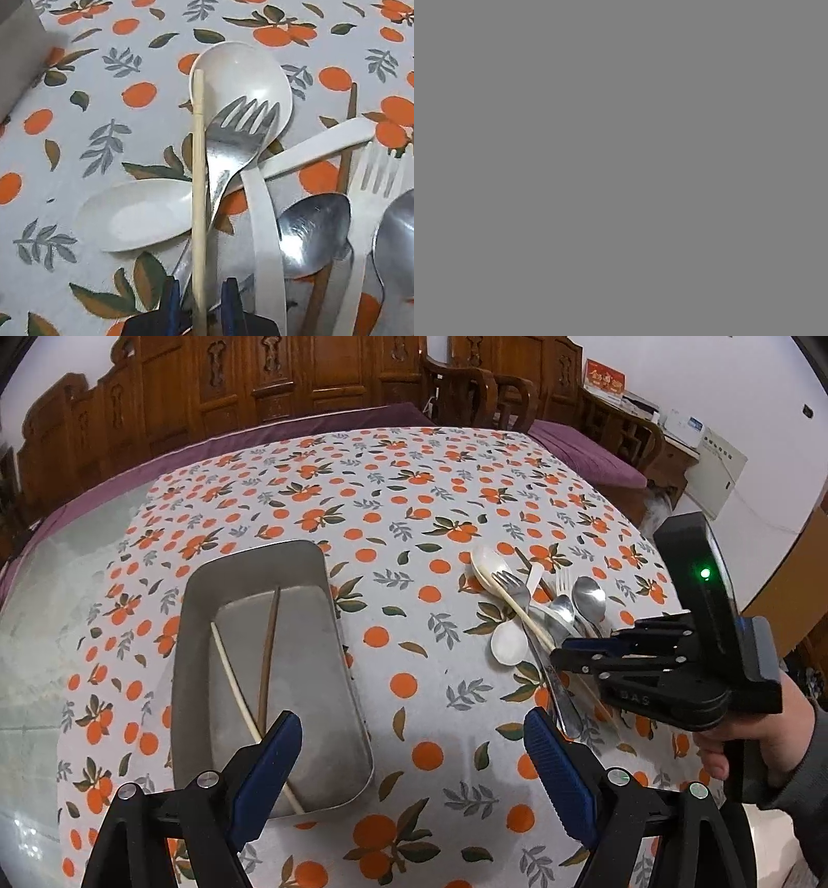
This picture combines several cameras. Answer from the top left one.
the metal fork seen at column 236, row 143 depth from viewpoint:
6.1 inches
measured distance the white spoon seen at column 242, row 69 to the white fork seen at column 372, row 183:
3.5 inches
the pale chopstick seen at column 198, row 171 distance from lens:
5.8 inches
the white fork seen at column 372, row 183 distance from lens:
6.2 inches
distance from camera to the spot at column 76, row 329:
5.2 inches
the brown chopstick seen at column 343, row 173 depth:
6.4 inches
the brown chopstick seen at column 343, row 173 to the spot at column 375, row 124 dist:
1.7 inches
